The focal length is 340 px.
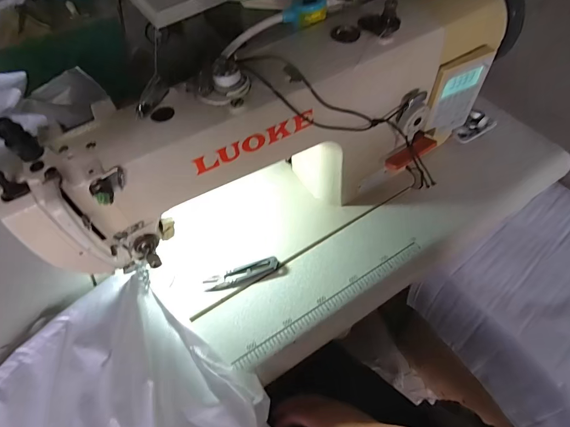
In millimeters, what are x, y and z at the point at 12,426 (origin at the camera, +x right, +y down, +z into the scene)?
(-291, 229, 358)

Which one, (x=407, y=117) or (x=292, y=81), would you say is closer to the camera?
(x=292, y=81)

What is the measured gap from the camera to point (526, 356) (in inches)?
21.78

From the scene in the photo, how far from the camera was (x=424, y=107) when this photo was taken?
0.40 meters

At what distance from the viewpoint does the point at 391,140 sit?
45.7cm

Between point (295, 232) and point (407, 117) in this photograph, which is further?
point (295, 232)

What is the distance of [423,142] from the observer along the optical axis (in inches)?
18.52

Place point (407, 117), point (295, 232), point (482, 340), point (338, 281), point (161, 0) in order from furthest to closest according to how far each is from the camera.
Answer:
point (161, 0), point (482, 340), point (295, 232), point (338, 281), point (407, 117)

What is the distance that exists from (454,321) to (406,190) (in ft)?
1.07

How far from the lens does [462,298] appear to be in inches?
24.40

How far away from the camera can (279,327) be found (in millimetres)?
410

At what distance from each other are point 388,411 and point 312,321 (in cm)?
29.5

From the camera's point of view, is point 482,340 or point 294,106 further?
point 482,340

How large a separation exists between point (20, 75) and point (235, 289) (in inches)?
49.87

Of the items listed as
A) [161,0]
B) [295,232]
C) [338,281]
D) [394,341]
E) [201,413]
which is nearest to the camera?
[201,413]

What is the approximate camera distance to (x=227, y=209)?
532mm

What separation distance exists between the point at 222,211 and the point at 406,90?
1.003 feet

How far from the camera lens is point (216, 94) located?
31.3cm

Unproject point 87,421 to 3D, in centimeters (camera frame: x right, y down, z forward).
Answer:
(-21.5, 22.7, 36.5)

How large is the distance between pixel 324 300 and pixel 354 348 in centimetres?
73.8

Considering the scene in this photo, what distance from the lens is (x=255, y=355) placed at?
0.39 m

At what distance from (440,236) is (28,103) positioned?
5.020 feet

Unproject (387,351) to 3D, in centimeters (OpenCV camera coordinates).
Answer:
(33.1, 44.6, 107.1)
